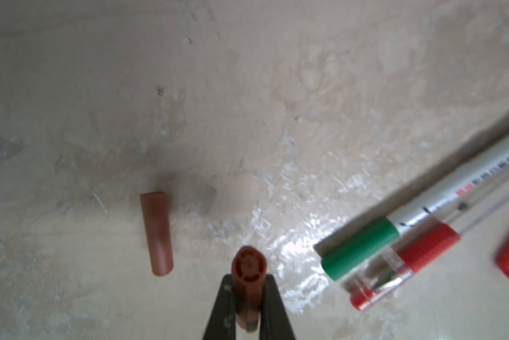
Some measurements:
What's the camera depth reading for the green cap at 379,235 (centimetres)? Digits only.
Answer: 11.6
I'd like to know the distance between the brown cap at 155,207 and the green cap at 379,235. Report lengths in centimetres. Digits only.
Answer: 11.4
